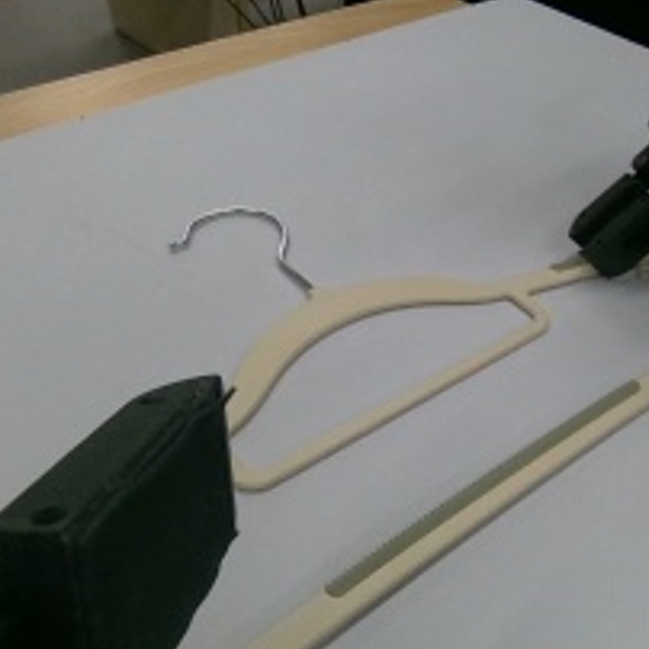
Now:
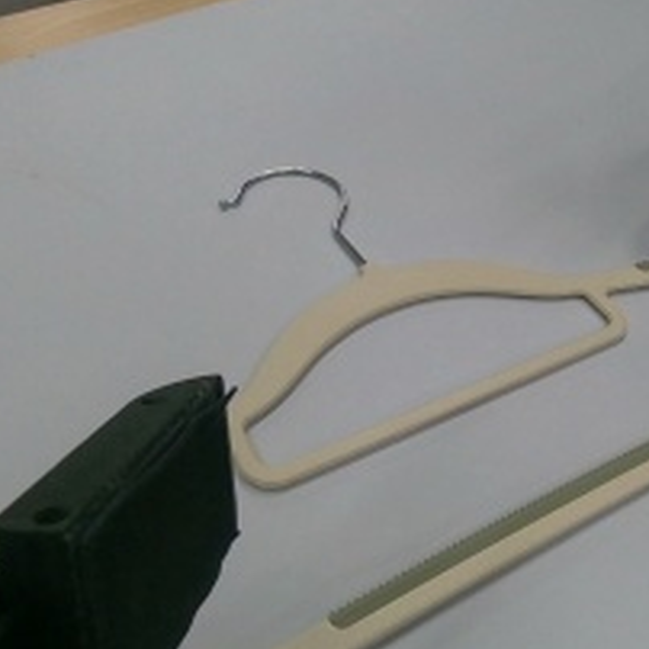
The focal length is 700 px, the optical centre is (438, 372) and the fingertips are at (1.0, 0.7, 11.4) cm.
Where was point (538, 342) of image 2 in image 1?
[474, 340]
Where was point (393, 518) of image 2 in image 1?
[369, 508]
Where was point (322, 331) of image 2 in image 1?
[283, 349]
